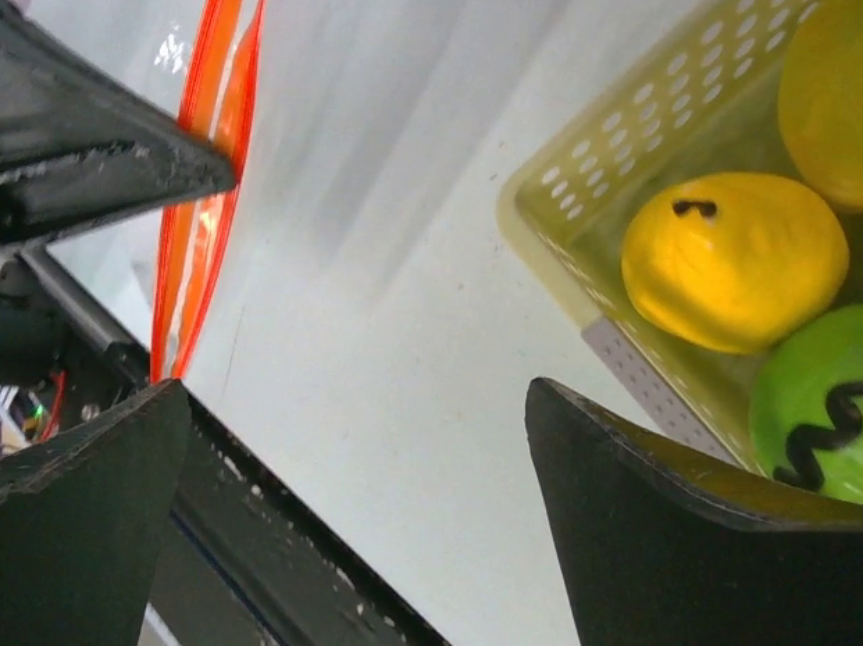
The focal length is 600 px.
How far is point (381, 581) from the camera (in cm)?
33.3
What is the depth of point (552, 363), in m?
0.30
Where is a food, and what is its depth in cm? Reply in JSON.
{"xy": [735, 247], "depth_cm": 19.4}
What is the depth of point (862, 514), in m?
0.07
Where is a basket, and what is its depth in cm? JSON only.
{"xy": [683, 122], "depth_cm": 26.5}
